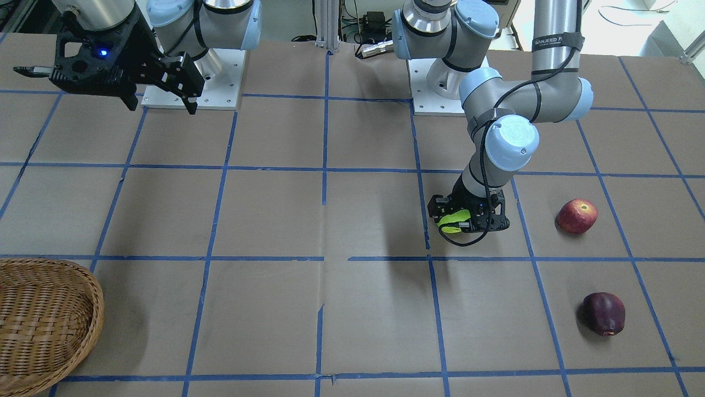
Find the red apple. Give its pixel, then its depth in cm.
(575, 216), 87.0 cm
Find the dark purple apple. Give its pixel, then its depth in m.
(604, 312), 0.757 m
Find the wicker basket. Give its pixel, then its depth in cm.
(52, 311), 75.0 cm
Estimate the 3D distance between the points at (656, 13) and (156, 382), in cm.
343.2
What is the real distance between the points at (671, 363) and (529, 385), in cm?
30.6
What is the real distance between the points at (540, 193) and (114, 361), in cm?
100.4
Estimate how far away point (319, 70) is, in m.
1.142
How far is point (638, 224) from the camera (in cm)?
93.9
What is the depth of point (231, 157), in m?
0.980
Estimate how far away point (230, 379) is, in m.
0.725
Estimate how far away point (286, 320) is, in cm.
78.4
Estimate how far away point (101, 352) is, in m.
0.735
